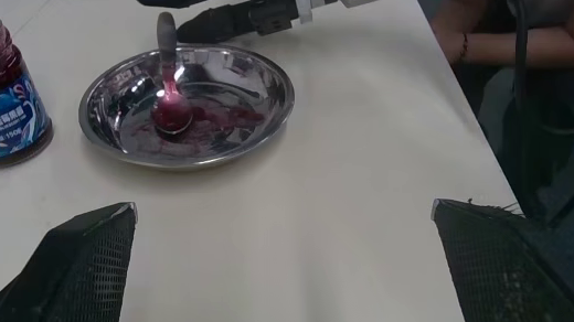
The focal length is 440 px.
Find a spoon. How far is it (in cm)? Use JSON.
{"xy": [173, 114], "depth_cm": 29.4}
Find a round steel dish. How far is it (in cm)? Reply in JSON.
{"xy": [240, 93], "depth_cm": 31.9}
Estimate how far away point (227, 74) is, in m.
0.324
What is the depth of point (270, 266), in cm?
21.8
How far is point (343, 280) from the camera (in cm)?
21.0
